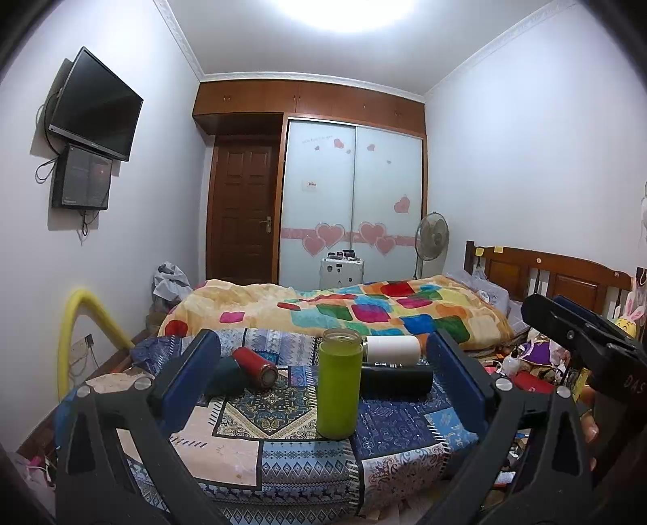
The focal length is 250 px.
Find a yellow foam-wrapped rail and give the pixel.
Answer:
(81, 297)

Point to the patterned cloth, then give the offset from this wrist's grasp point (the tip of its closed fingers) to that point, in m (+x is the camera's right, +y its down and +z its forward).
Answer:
[259,456], offset (-0.093, 0.247, 0.133)

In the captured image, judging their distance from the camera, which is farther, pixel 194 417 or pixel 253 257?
pixel 253 257

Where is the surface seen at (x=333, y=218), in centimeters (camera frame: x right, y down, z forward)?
(8.2, -40.7, 240.5)

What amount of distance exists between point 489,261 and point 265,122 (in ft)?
8.338

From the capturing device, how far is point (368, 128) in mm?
2321

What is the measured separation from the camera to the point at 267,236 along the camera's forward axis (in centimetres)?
290.4

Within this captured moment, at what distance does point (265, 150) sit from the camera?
2.796 metres

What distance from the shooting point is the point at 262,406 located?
1.285 feet

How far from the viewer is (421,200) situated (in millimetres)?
2484

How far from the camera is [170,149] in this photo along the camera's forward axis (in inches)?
68.55

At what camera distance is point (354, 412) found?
12.58 inches

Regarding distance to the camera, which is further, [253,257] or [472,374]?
[253,257]

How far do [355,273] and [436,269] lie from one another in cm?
85.6

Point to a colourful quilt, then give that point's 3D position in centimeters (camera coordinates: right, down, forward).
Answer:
[344,311], at (8.2, 21.2, 101.4)

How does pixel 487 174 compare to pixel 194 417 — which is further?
pixel 487 174

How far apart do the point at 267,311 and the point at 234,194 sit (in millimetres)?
2358

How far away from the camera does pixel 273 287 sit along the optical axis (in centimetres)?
132.4

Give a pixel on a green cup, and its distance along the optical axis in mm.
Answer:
(339,385), 306 mm

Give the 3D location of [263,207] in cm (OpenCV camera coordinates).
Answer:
(-72.9, -62.8, 286.4)

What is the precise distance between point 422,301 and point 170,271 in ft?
5.932
